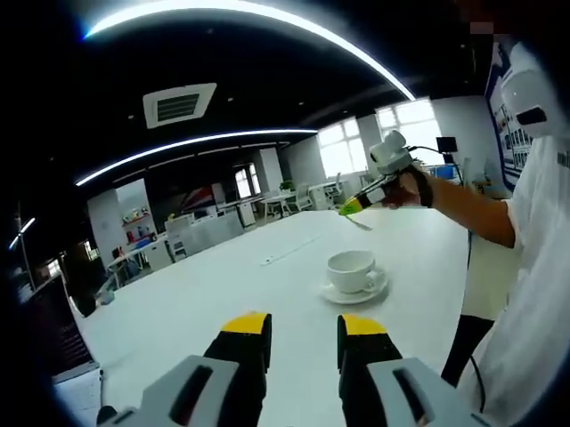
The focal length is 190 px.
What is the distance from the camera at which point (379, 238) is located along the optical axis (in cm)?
60.0

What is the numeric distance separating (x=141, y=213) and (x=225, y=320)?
151.55 inches

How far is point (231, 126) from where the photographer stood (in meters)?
3.37

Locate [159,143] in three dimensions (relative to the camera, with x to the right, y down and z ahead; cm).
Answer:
(-265.3, -164.9, 254.1)

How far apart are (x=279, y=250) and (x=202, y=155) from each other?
16.770 ft

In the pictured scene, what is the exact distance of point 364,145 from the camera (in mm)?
4348

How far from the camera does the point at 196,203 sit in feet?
15.34

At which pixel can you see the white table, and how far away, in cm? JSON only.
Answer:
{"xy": [223, 302], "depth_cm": 43.7}

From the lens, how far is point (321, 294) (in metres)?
0.39

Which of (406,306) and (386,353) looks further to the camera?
(406,306)

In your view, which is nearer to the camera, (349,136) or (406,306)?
(406,306)

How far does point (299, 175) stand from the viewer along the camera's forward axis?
20.217 ft

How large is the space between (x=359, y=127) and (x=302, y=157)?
2225 mm

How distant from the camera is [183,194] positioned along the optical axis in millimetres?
4415

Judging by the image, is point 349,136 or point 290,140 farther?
point 290,140

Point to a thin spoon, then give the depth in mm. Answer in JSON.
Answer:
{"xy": [361, 221], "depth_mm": 846}

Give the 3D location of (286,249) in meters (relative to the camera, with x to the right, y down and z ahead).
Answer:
(-0.052, 0.074, 0.728)

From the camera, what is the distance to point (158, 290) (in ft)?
1.89

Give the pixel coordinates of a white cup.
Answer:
(352, 269)

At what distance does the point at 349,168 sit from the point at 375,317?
17.134ft
